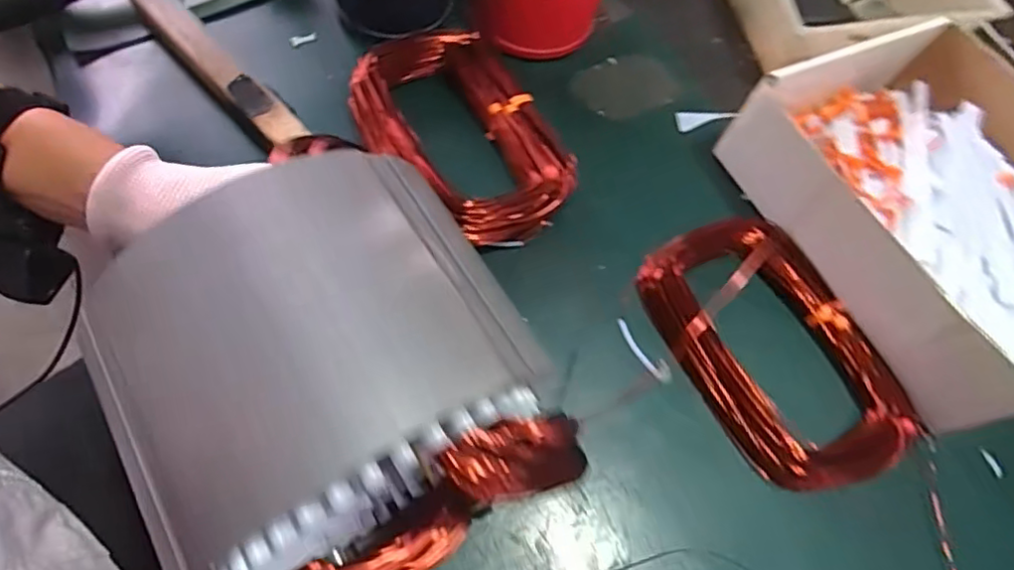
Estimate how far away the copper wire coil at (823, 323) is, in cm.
39.0
